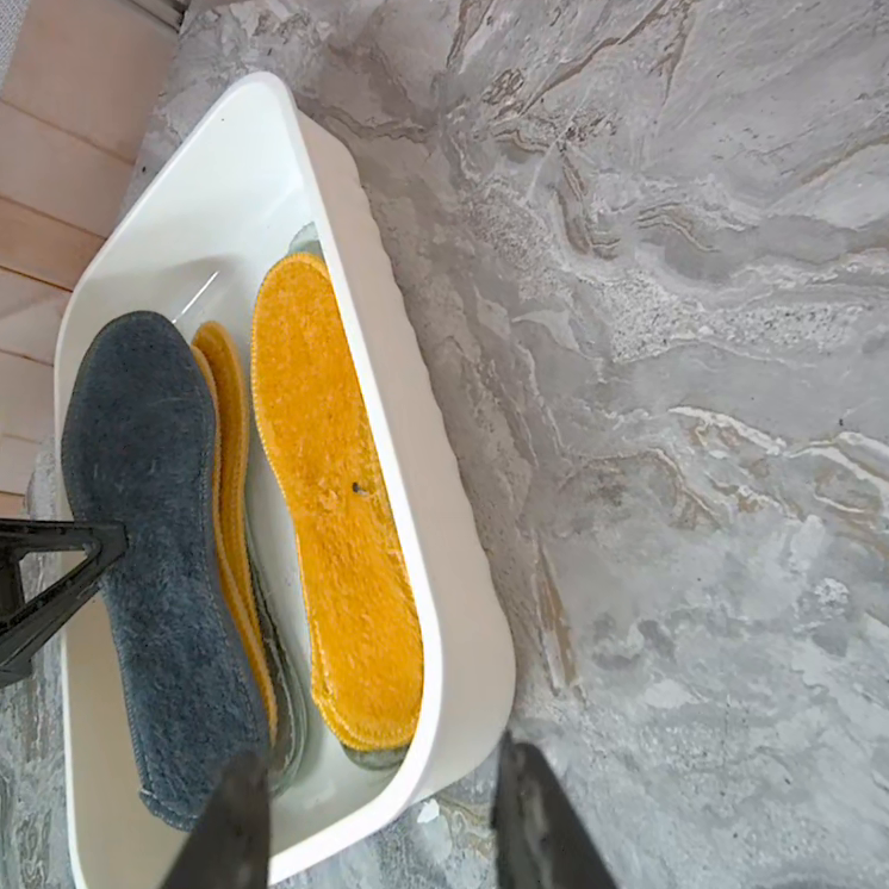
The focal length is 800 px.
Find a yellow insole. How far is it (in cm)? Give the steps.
Position in the image: (312, 423)
Opposite edges: (283, 260), (384, 749)
Size in pixels = √((384 - 283)² + (749 - 260)²) = 499 px
Actual size ≈ 23.3 cm
Depth = focal length · actual size / size in pixels = 800 · 23.3 / 499 = 37.4 cm
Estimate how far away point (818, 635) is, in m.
0.249
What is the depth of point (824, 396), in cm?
26.5
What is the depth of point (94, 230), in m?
0.747
